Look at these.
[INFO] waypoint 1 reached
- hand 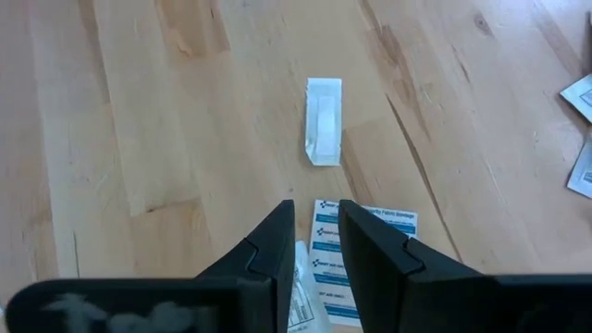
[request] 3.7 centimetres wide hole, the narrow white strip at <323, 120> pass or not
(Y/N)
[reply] Y.
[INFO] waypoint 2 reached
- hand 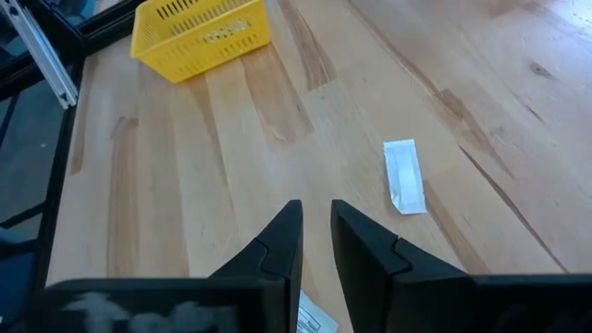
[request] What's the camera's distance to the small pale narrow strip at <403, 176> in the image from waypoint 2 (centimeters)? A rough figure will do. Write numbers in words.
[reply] Twenty-one centimetres.
